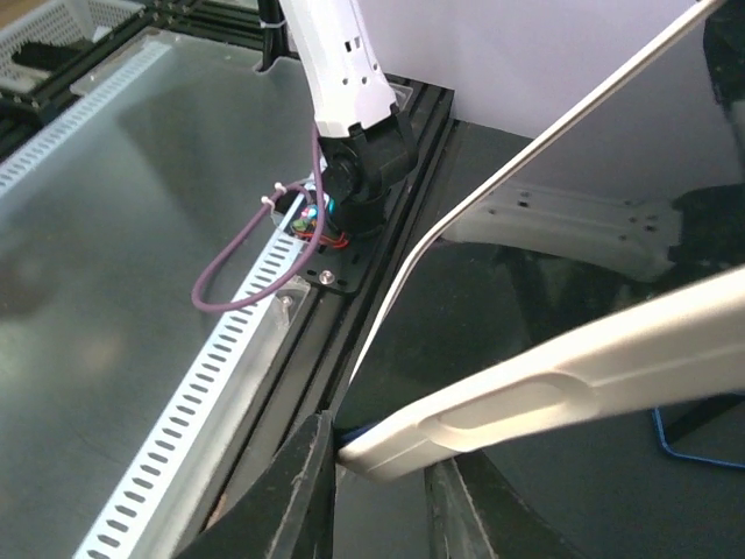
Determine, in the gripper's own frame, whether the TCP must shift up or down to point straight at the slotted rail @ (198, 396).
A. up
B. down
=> B. down
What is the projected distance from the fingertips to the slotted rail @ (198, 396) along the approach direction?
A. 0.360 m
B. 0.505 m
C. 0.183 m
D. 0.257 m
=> D. 0.257 m
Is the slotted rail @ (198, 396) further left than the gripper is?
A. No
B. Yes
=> B. Yes
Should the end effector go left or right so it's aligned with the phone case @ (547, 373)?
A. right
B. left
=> A. right
